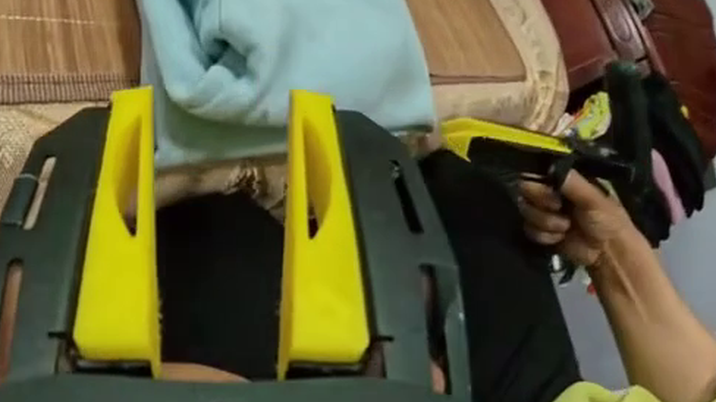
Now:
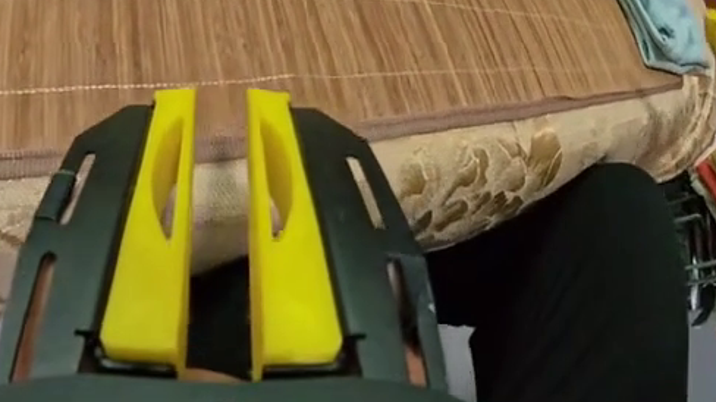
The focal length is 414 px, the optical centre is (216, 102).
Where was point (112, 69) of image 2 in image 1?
[37, 2]
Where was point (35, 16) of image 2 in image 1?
out of view
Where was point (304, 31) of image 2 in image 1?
out of view
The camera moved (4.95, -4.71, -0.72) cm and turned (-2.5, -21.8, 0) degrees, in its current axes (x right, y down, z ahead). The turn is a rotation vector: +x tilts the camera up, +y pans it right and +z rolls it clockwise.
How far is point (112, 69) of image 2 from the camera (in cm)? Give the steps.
In image 1: (37, 2)
Lens distortion: too large to triangulate
Depth by eye ≈ 24.8 cm
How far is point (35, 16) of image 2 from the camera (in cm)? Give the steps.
In image 1: out of view, so can't triangulate
Depth by eye ≈ 24.8 cm
